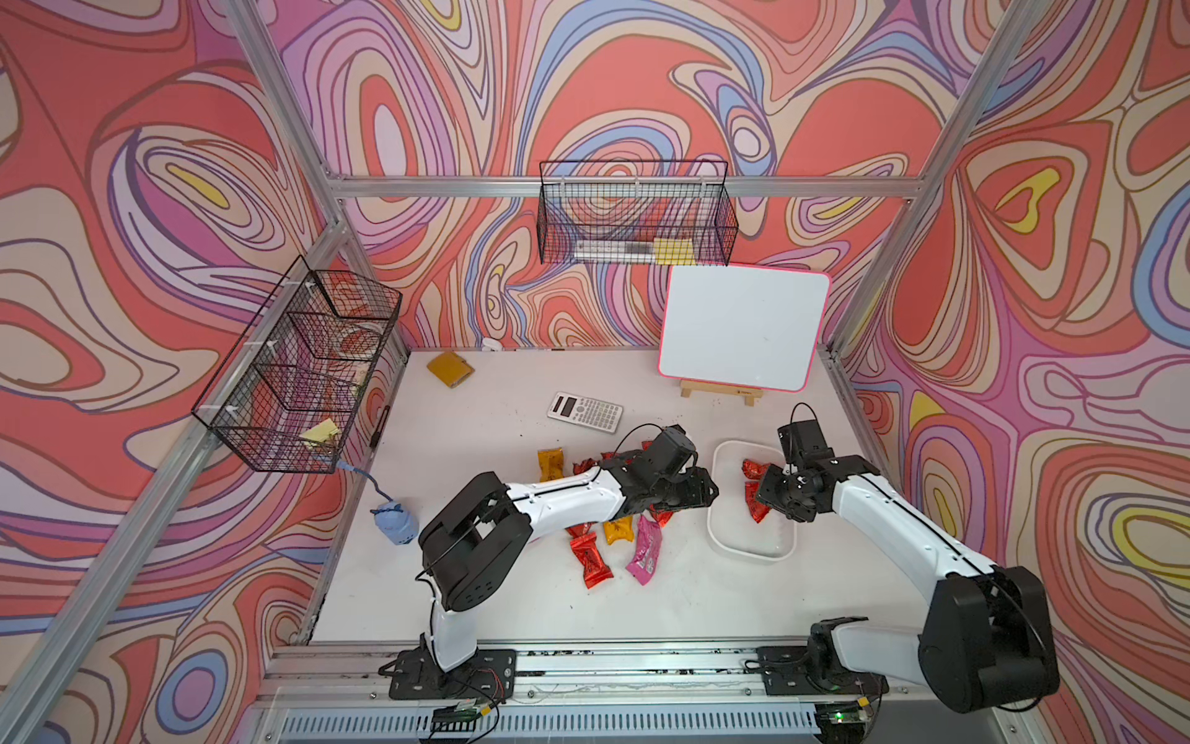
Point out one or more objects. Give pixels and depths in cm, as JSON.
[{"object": "white calculator", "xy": [598, 414], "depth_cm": 107.3}, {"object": "aluminium base rail", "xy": [665, 692], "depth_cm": 74.1}, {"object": "pink framed whiteboard", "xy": [731, 324], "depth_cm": 103.2}, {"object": "wooden easel stand", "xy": [749, 394], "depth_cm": 106.6}, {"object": "yellow box in basket", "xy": [669, 251], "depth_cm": 83.6}, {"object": "yellow sticky note", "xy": [325, 428], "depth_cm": 73.4}]
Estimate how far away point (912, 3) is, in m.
0.716
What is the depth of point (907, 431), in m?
0.991
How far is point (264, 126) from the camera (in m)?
0.764
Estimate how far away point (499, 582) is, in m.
0.499
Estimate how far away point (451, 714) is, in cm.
71.7
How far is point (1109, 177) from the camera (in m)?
0.594
